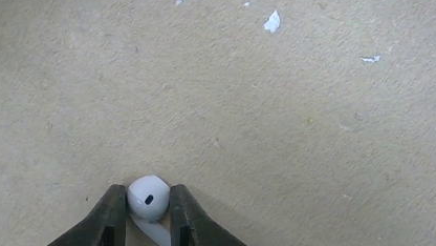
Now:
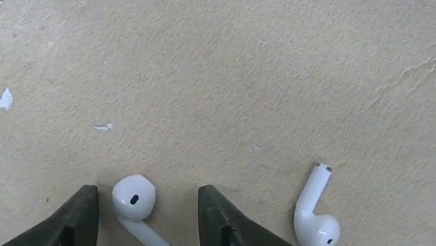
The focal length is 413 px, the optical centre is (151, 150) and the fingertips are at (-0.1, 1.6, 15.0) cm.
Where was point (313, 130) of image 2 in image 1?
out of view
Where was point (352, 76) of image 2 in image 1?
out of view
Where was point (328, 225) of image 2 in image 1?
out of view
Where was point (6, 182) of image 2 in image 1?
[260, 109]
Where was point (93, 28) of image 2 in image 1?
out of view
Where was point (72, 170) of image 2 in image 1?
[331, 102]
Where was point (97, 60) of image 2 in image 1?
out of view
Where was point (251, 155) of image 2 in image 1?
out of view
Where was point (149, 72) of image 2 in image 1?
[427, 4]
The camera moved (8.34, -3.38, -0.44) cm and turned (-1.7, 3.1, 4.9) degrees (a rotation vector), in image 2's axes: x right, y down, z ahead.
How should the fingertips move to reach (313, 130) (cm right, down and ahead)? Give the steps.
In image 1: out of view, so can't triangulate
Depth by eye ≈ 15.1 cm
Right of the camera = (x - centre x) * depth / focal length = (313 - 151) * 15.1 / 413 = 5.9 cm
Down from the camera = (y - centre y) * depth / focal length = (130 - 150) * 15.1 / 413 = -0.7 cm
Offset = (right, down, depth) - fingertips = (5.9, -0.7, 15.1) - (-0.1, 1.6, 15.0) = (6.0, -2.3, 0.1) cm
Between the fingers? no
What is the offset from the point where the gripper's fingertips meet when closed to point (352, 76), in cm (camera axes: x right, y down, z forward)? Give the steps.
In image 1: out of view, so can't triangulate
Depth by eye ≈ 14.8 cm
Right of the camera = (x - centre x) * depth / focal length = (352 - 151) * 14.8 / 413 = 7.2 cm
Down from the camera = (y - centre y) * depth / focal length = (76 - 150) * 14.8 / 413 = -2.7 cm
Offset = (right, down, depth) - fingertips = (7.2, -2.7, 14.8) - (-0.1, 1.6, 15.0) = (7.3, -4.3, -0.2) cm
Between the fingers? no
